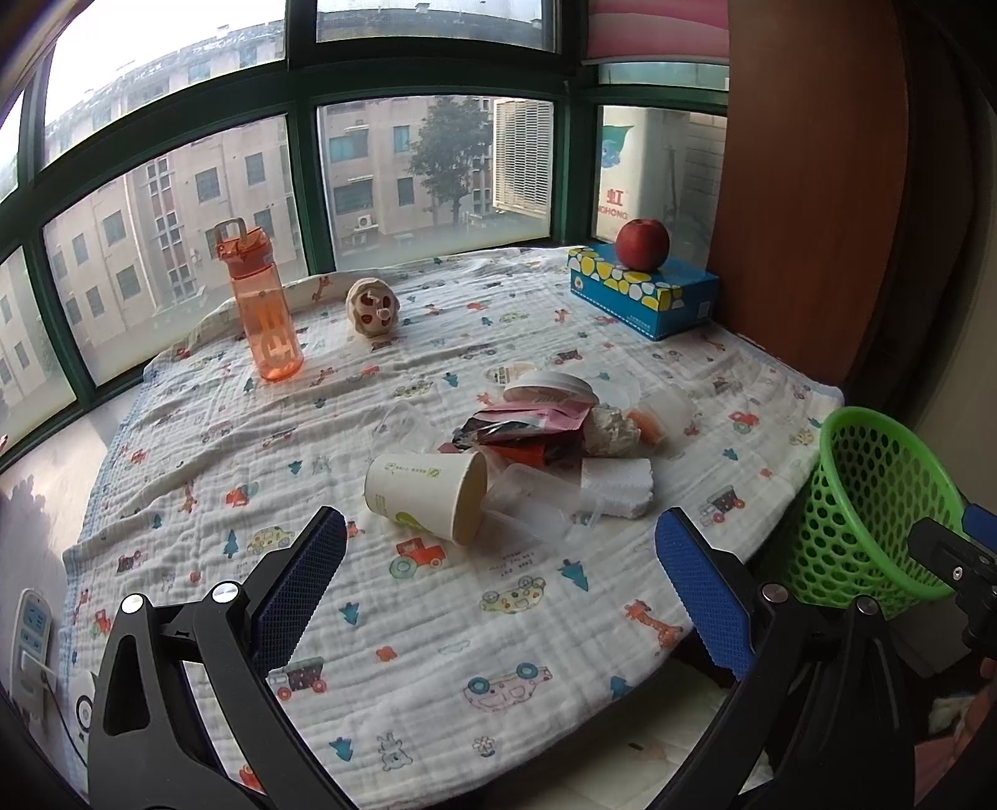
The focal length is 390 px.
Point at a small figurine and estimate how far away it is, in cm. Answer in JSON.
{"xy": [372, 304], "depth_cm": 52.6}
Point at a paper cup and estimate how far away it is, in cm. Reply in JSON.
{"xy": [434, 493], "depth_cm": 26.5}
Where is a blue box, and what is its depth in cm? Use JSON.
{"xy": [662, 302], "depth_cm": 49.3}
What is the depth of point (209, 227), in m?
0.503
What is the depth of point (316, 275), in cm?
63.7
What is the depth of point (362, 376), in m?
0.474
